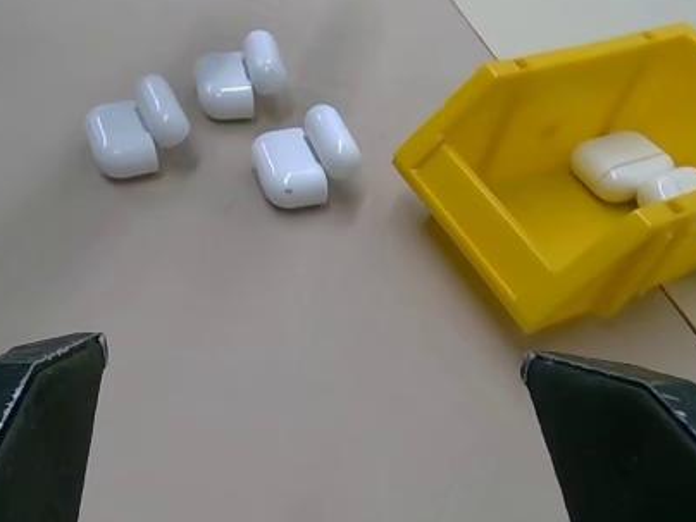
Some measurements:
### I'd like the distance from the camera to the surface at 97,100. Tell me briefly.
Looks like 14.6 inches.

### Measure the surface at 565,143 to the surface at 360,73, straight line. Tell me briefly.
About 5.0 inches.

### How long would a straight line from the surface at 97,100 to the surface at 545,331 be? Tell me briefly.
Roughly 10.3 inches.

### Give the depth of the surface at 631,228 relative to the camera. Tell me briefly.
It's about 10.3 inches away.

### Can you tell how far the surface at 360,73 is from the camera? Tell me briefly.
Estimated at 16.6 inches.

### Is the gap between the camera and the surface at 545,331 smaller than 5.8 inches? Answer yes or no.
no

